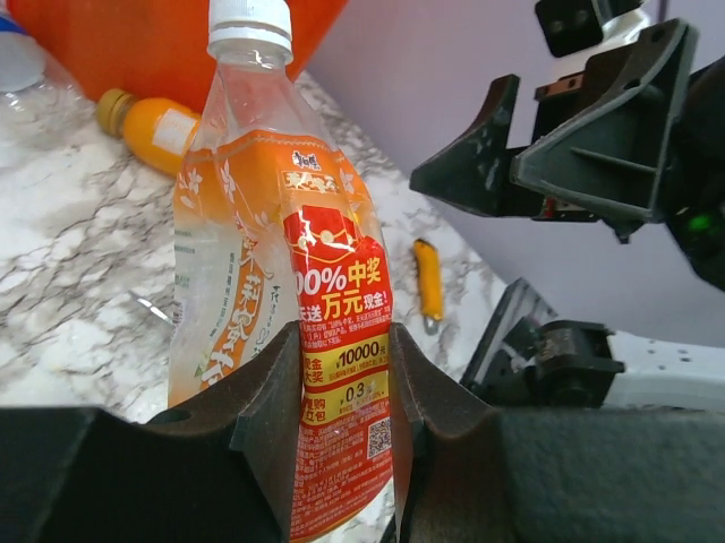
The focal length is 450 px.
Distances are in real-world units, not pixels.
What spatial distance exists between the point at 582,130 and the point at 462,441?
215mm

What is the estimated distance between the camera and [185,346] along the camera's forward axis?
18.7 cm

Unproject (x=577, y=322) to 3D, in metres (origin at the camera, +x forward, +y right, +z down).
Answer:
(0.463, 0.221, 0.048)

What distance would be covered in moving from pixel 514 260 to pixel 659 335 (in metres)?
0.256

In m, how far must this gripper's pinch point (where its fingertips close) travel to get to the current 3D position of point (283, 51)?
0.106

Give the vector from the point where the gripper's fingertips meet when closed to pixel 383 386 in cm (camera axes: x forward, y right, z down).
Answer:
(0.1, 1.3, 1.8)

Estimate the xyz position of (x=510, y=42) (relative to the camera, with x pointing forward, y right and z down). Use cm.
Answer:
(64.0, 20.9, -34.2)

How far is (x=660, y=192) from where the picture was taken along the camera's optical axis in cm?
29.6

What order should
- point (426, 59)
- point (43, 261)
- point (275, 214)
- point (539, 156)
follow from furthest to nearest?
point (426, 59) > point (43, 261) > point (539, 156) > point (275, 214)

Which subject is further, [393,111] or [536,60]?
[393,111]

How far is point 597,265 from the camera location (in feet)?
2.333

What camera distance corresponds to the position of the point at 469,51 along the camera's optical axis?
667 millimetres

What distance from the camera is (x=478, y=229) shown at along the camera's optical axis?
2.526 ft

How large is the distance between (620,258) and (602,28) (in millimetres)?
498

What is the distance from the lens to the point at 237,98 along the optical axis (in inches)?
5.96

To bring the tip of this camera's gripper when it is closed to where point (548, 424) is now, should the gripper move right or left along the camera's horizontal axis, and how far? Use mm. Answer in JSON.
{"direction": "right", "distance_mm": 21}

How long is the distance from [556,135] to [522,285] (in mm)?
594

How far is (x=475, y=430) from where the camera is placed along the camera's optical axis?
0.042 m

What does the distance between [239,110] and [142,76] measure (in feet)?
1.085

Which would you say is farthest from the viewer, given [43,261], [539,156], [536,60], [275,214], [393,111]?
[393,111]

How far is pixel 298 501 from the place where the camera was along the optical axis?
13.9 cm

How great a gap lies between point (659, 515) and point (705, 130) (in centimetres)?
33.2

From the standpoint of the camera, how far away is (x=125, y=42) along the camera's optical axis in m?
0.383

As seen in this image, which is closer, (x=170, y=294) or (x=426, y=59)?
(x=170, y=294)

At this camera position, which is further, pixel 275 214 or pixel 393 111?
pixel 393 111

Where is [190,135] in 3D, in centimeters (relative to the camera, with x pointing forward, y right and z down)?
(39.4, -15.6, -12.7)

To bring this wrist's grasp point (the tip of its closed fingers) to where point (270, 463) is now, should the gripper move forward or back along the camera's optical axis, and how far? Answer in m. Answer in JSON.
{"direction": "back", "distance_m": 0.062}
